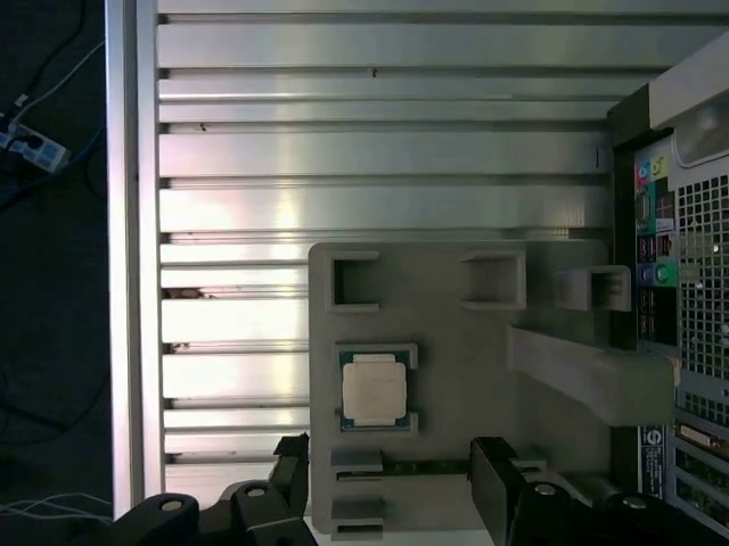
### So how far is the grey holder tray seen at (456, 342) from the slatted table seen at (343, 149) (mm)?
~161 mm.

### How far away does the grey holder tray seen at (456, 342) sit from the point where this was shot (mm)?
~321 mm.

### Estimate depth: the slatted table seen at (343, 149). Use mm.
~325 mm.

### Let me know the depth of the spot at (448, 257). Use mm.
~320 mm.

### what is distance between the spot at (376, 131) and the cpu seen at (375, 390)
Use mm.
~184 mm.

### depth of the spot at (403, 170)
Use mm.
~326 mm.

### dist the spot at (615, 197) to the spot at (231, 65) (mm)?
~288 mm.

